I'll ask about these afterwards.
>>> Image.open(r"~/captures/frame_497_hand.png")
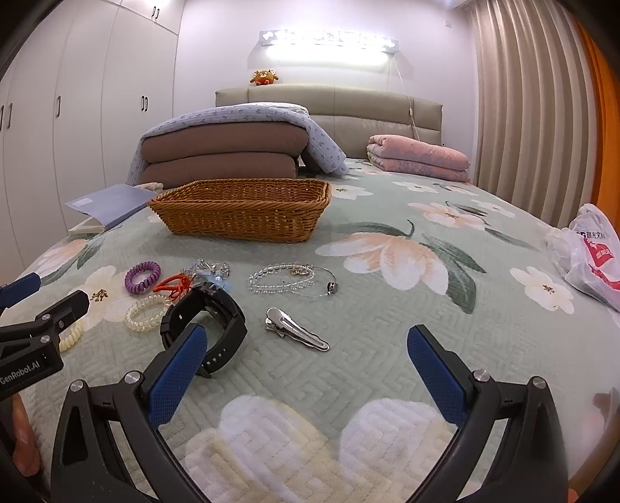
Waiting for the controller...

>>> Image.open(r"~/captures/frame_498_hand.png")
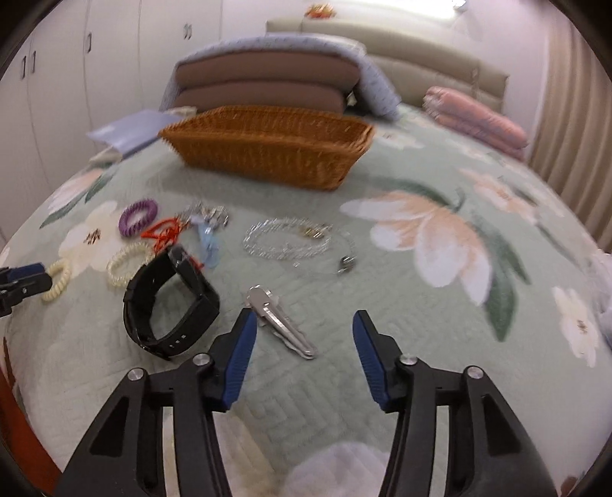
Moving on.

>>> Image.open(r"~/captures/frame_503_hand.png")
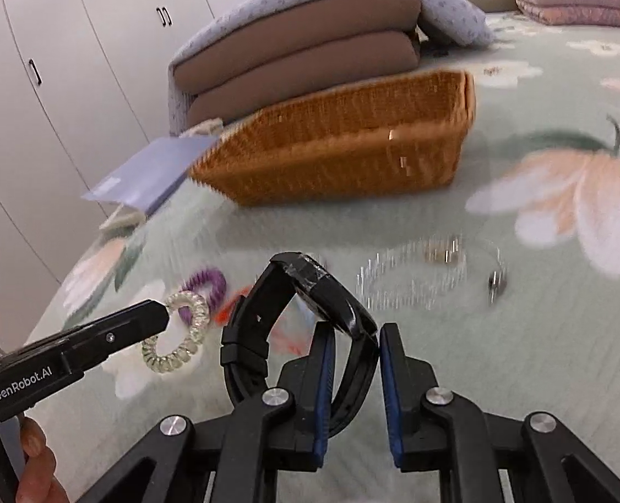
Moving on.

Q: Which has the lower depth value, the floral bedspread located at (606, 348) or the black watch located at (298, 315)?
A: Going with the floral bedspread.
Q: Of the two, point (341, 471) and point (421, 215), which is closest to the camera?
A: That would be point (341, 471).
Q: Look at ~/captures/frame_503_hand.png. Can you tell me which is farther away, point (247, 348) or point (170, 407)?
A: Point (170, 407) is the more distant one.
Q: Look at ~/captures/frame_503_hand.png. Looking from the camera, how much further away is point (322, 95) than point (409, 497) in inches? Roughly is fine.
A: It's 11 inches farther away.
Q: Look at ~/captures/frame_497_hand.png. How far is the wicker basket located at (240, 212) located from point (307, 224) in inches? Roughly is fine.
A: That's roughly 4 inches.
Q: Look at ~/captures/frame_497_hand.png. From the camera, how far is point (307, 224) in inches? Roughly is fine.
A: About 12 inches from the camera.
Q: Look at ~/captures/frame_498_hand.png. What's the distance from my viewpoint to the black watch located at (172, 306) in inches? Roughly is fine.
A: I'd say 6 inches.
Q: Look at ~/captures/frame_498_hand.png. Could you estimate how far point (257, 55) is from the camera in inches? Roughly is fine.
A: The depth is 21 inches.
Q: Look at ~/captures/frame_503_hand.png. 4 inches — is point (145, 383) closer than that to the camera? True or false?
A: False
